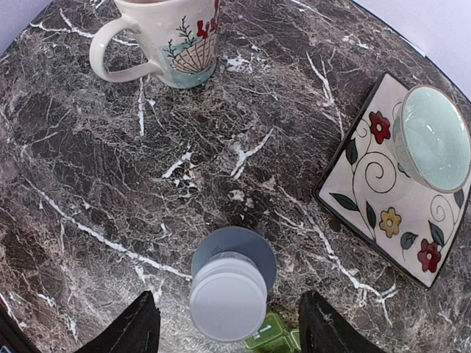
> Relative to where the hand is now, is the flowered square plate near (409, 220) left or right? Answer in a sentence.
In the photo, the flowered square plate is found to the right of the gripper.
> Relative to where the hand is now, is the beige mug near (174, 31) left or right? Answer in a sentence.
In the photo, the beige mug near (174, 31) is found to the left of the gripper.
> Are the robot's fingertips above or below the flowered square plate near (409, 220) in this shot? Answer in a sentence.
In the shot, the robot's fingertips are below the flowered square plate near (409, 220).
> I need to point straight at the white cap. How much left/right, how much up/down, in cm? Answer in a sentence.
You point straight at the white cap after moving 0.0 centimetres left and 1.3 centimetres up.
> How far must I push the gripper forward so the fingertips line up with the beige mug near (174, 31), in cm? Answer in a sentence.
Depth-wise, along the approach, the beige mug near (174, 31) lies in front of the fingers by 14.3 centimetres.
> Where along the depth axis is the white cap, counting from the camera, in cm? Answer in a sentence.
Measured from the camera, the white cap is 8.2 centimetres away.
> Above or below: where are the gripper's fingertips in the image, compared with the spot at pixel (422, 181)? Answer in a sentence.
In the image, the gripper's fingertips are below the spot at pixel (422, 181).
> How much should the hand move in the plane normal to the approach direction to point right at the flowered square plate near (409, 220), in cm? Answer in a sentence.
Aligning the claw with the flowered square plate near (409, 220) in gripper coordinates takes 21.4 centimetres right and 6.5 centimetres down.
